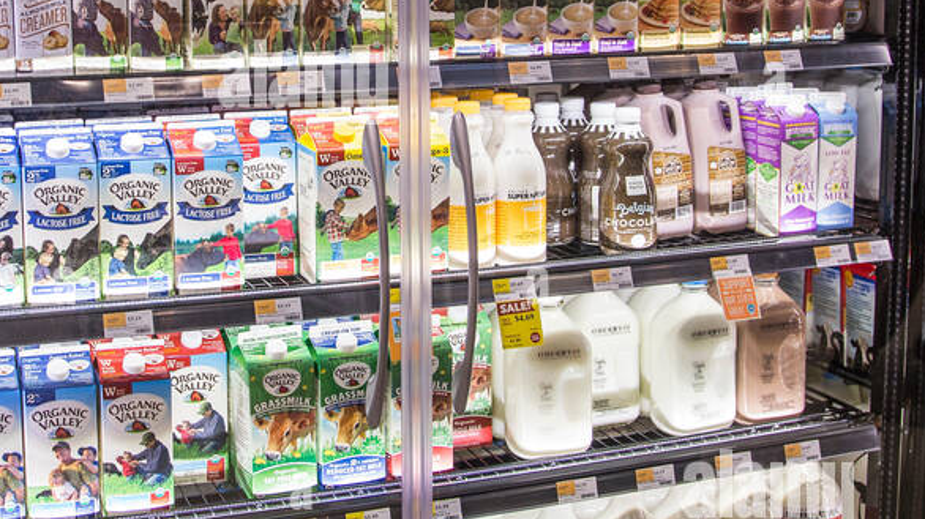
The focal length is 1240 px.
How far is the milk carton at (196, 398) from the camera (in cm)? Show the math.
Edge pixels: (193, 329), (203, 482)
Real span ≈ 28.0 cm
Apparent span = sqrt((203 - 193)^2 + (482 - 329)^2) = 153 px
Depth = focal length * real span / apparent span = 1240 * 28.0 / 153 = 226.9 cm
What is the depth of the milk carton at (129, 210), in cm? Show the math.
Edge pixels: (131, 120), (140, 298)
Real span ≈ 30.6 cm
Apparent span = sqrt((140 - 131)^2 + (298 - 120)^2) = 178 px
Depth = focal length * real span / apparent span = 1240 * 30.6 / 178 = 213.2 cm
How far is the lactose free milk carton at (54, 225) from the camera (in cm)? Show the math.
Edge pixels: (56, 122), (65, 303)
Real span ≈ 30.6 cm
Apparent span = sqrt((65 - 56)^2 + (303 - 122)^2) = 181 px
Depth = focal length * real span / apparent span = 1240 * 30.6 / 181 = 209.6 cm
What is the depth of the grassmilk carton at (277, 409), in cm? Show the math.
Edge pixels: (266, 324), (273, 496)
Real span ≈ 30.2 cm
Apparent span = sqrt((273 - 266)^2 + (496 - 324)^2) = 172 px
Depth = focal length * real span / apparent span = 1240 * 30.2 / 172 = 217.7 cm
